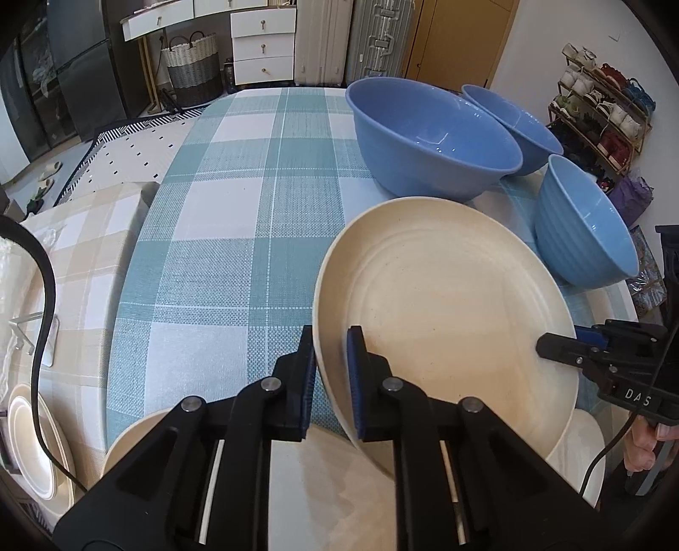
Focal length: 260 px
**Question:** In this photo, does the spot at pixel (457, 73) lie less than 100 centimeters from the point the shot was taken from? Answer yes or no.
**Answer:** No.

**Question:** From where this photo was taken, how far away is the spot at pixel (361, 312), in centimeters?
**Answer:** Roughly 16.6 centimeters.

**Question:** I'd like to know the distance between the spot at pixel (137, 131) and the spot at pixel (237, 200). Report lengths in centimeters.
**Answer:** Roughly 195.6 centimeters.

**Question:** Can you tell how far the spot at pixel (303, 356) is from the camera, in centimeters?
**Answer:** Roughly 9.7 centimeters.

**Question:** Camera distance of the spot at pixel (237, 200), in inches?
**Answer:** Roughly 10.2 inches.

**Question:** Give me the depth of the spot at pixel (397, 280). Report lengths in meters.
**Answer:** Roughly 0.187 meters.

